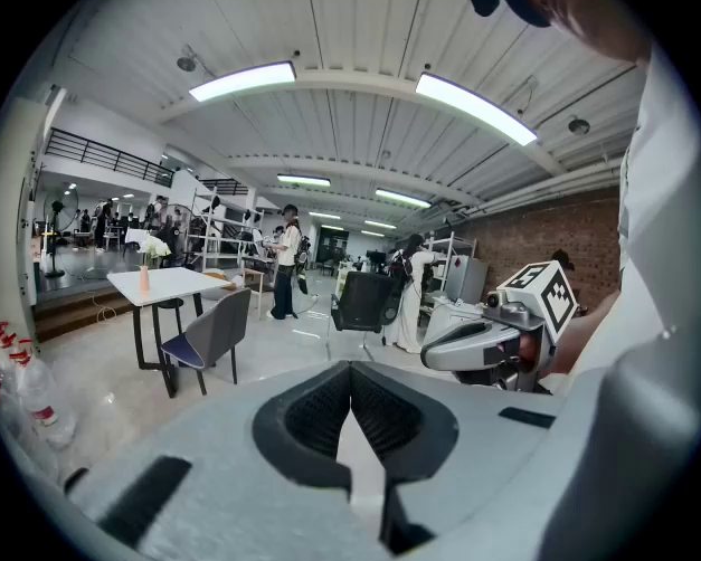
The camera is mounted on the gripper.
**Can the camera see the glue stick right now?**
No.

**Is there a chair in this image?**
Yes.

